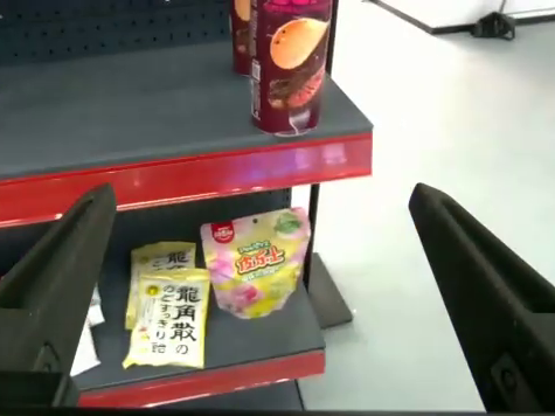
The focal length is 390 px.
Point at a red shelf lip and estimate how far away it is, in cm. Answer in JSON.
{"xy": [2, 203], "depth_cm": 32.7}
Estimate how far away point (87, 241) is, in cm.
10.2
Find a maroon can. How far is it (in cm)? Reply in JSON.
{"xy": [291, 22], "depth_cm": 28.7}
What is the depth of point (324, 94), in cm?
39.9
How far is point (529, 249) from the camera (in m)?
1.46
